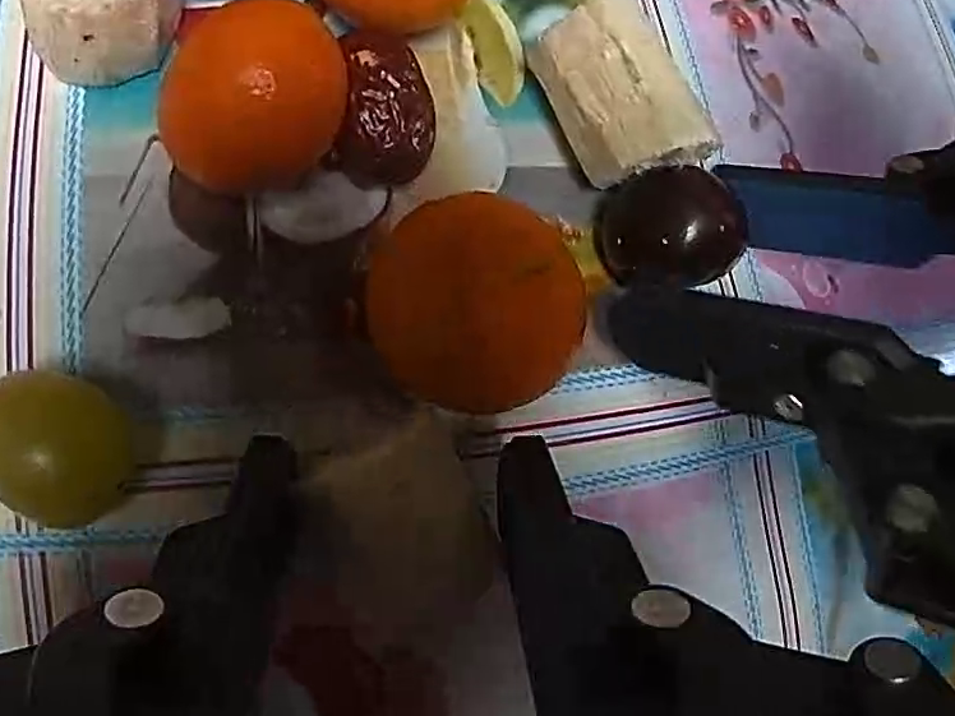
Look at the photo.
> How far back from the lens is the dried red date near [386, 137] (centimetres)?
approximately 13.8cm
